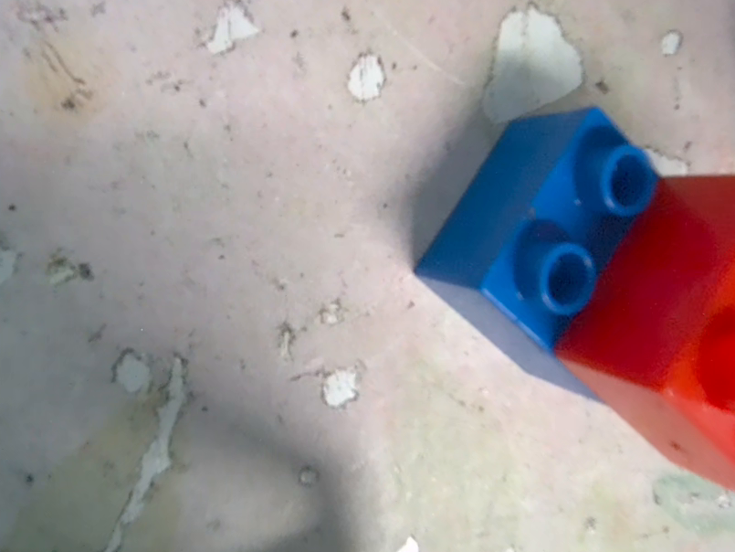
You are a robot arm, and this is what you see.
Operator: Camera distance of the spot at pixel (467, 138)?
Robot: 10.5 cm.
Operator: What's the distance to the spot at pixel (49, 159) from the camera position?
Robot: 7.9 cm.
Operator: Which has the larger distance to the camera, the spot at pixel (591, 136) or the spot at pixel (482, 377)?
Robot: The spot at pixel (482, 377).
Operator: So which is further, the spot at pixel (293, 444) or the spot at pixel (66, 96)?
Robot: The spot at pixel (293, 444).
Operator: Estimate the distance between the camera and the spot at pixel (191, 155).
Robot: 8.7 cm.
